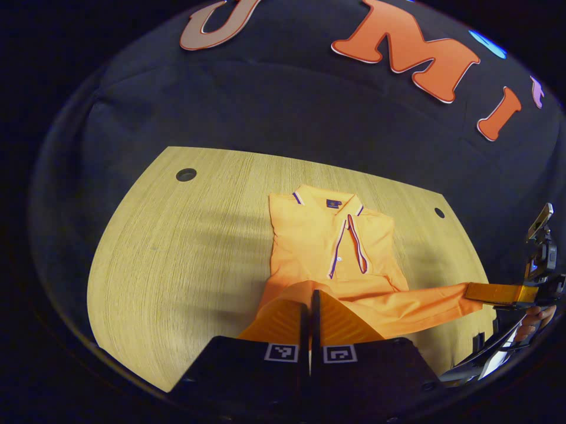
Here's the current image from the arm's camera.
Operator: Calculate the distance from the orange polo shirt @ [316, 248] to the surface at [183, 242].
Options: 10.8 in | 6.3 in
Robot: 10.8 in
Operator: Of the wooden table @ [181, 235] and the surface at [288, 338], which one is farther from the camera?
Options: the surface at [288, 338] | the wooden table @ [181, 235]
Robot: the wooden table @ [181, 235]
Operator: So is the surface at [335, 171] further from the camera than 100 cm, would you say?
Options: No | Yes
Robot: No
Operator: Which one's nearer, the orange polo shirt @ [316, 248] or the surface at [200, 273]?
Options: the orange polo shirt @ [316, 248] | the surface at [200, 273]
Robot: the surface at [200, 273]
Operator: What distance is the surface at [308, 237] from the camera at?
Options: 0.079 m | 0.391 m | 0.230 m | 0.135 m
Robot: 0.391 m
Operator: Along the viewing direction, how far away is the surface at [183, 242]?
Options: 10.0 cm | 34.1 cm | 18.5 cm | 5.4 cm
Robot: 34.1 cm
